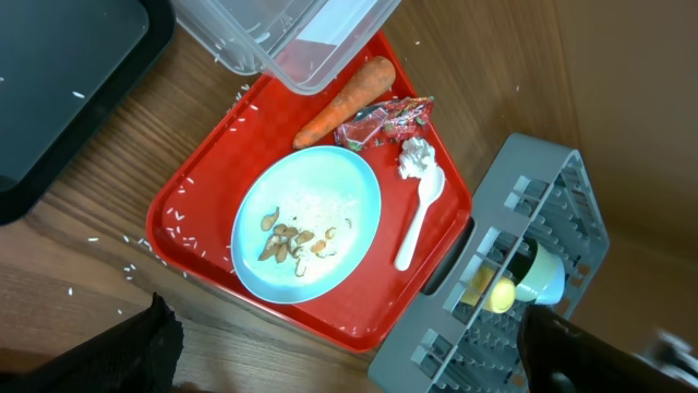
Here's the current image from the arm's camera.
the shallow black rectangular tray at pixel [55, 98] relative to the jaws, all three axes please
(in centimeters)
Travel 19.8 cm to the left, 2.8 cm up and 17.0 cm forward.
